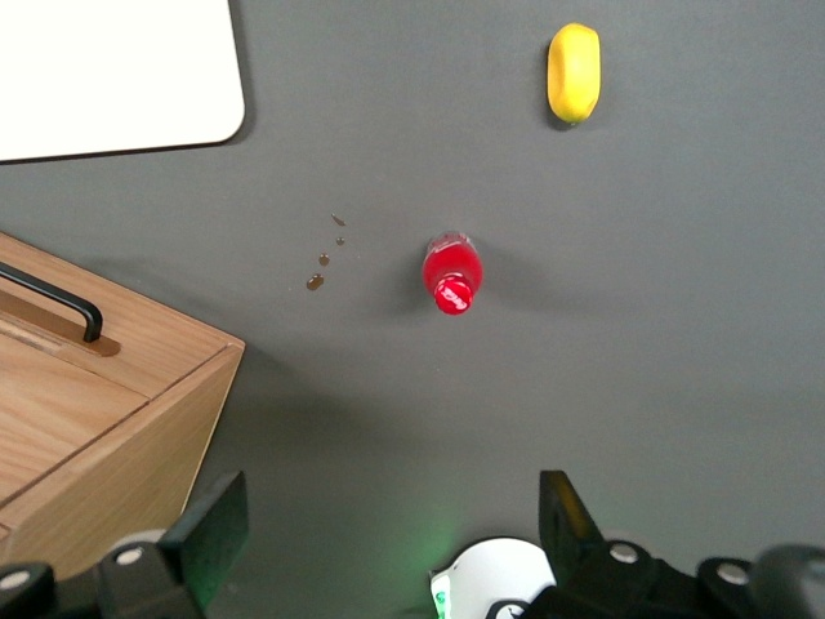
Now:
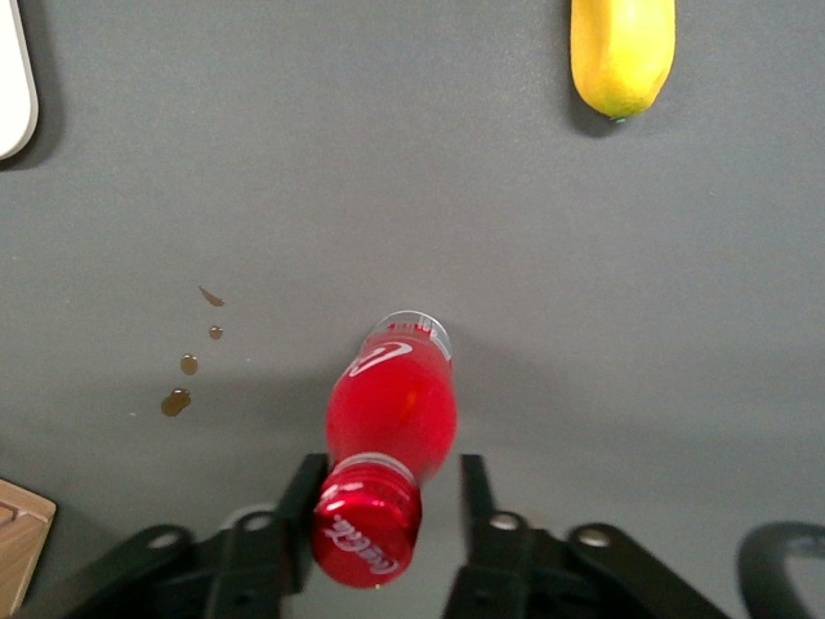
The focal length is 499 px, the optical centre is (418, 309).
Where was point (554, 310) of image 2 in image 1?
[534, 229]
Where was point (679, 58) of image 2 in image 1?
[609, 86]
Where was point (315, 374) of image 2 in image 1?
[397, 265]
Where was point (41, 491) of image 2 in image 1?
[236, 334]
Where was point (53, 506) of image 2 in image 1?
[243, 342]
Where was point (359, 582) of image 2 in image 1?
[452, 312]
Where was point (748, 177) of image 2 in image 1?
[646, 155]
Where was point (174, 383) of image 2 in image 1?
[314, 271]
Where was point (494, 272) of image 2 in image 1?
[500, 208]
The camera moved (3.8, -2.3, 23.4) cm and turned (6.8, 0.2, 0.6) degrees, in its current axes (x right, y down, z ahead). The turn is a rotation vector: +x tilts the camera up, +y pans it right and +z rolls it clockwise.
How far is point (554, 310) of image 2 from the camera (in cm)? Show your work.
Same point in image 1: (534, 229)
Lens distortion: small
Without the rotation = (534, 229) rotated by (-6.8, -0.2, -0.6) degrees = (530, 288)
Shift in x = 530 - 554 = -24 px
Pixels from centre = 530 - 418 = 112 px
Depth = (focal length * move right - pixels from centre * move ahead) / shift = (499 * 3.8 - 112 * 23.4) / (-24) = (1896.2 - 2620.8) / (-24) = -724.6 / (-24) = 30.2 cm
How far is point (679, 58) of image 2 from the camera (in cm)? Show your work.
Same point in image 1: (609, 86)
Lens distortion: small
Without the rotation = (609, 86) rotated by (-6.8, -0.2, -0.6) degrees = (597, 152)
Shift in y = 152 - 58 = 94 px
Pixels from centre = 152 - 309 = -157 px
Depth = (focal length * move down - pixels from centre * move ahead) / shift = (499 * (-2.3) - (-157) * 23.4) / 94 = (-1147.7 - (-3673.8)) / 94 = 2526.1 / 94 = 26.9 cm
